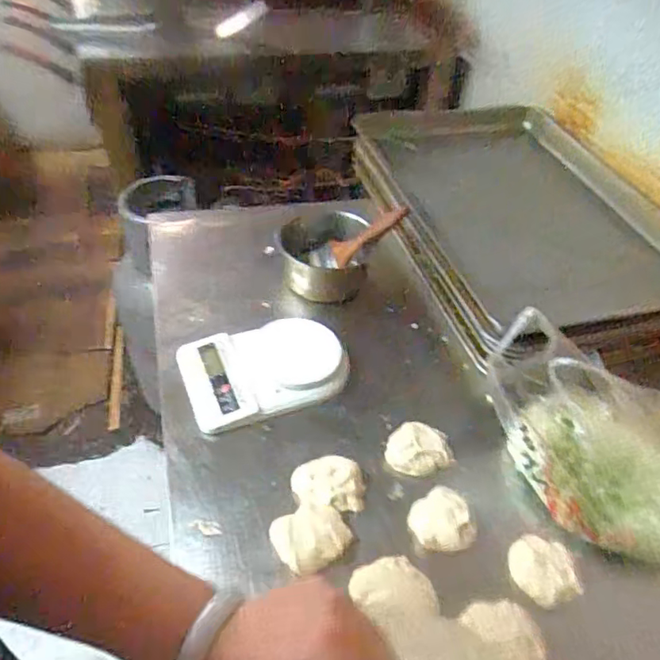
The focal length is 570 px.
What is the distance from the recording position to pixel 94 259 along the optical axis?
169.8 cm

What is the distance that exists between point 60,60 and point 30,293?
2.025 feet

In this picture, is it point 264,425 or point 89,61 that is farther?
point 89,61

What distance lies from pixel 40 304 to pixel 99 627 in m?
1.503

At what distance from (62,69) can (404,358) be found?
1.226 m

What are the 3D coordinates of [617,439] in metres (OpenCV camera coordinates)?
(0.328, 0.126, 0.642)

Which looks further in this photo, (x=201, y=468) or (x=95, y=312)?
(x=95, y=312)

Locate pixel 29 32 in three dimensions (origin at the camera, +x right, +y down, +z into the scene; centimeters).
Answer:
(-74.0, -73.1, 144.1)

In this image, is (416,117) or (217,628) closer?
(217,628)

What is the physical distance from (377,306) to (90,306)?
42.26 inches

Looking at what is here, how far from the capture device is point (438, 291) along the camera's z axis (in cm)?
80.8

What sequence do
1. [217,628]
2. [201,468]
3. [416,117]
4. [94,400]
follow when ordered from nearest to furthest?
1. [217,628]
2. [201,468]
3. [416,117]
4. [94,400]

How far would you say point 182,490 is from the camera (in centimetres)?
64.5

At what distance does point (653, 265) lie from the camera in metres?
0.943

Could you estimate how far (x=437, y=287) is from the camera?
2.656 feet

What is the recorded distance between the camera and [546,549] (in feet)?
1.930

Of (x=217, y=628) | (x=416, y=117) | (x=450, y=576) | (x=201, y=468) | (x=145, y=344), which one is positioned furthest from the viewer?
(x=145, y=344)

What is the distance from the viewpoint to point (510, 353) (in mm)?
673

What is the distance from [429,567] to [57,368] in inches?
52.25

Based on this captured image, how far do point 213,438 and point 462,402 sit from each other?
0.330 m

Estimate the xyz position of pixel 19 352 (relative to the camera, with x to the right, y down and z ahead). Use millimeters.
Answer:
(-860, 64, 1600)

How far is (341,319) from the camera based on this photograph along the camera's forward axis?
823 millimetres

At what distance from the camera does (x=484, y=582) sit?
578 mm
